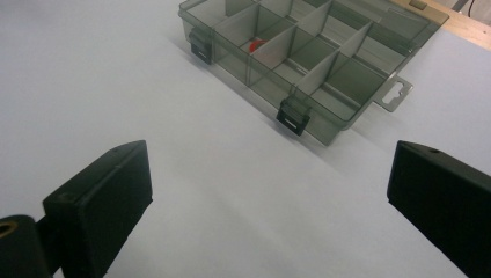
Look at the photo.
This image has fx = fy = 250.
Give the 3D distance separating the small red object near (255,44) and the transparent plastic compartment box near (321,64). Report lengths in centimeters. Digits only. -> 8.8
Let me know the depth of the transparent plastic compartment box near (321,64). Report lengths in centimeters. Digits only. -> 21.2
